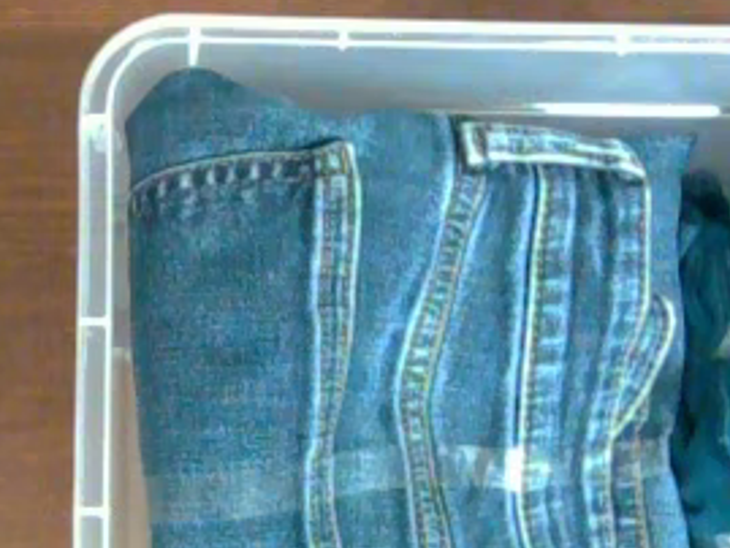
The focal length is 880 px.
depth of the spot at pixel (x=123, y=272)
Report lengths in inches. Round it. 10 in
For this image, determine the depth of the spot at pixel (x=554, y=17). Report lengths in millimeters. 436 mm
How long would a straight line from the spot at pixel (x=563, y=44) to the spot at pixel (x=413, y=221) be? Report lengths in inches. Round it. 3 in
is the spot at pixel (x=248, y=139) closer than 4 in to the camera nope
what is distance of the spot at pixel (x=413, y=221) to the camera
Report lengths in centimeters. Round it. 27 cm
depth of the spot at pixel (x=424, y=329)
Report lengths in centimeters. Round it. 28 cm
